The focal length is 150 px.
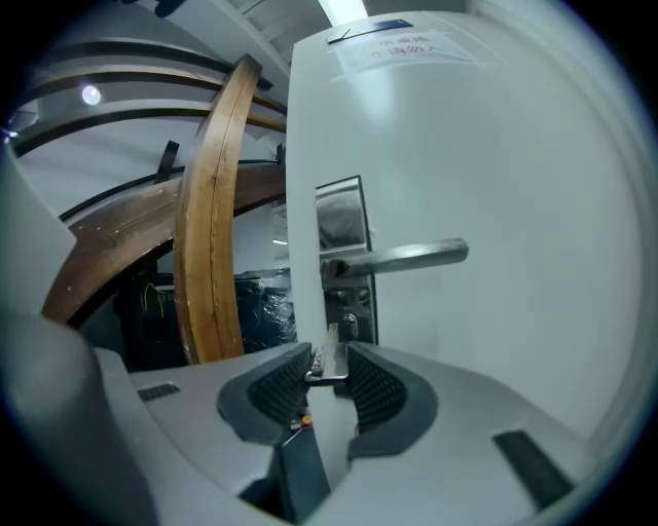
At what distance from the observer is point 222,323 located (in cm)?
37.8

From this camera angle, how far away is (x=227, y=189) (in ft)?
1.40

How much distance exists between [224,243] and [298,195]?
1.075 feet

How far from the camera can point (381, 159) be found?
18.2cm

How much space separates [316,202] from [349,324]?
17.4 centimetres

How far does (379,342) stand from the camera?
0.590 ft

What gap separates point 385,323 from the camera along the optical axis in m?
0.18

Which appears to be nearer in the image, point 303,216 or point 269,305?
point 303,216

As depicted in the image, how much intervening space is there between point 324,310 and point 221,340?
0.37m

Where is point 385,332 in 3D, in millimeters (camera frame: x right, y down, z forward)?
(68, 85, 178)

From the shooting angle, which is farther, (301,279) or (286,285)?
(286,285)

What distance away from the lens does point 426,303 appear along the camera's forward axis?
16.0 cm

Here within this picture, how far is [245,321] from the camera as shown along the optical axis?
0.81 metres

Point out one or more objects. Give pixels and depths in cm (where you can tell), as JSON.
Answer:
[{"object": "keyhole", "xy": [350, 324], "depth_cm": 18.8}, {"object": "key", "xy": [331, 350]}]

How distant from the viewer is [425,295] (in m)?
0.16

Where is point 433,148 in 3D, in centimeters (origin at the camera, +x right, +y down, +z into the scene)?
(13.5, -15.1, 15.3)

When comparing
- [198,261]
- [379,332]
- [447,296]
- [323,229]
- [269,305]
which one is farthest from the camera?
[269,305]

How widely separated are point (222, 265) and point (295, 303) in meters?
0.32
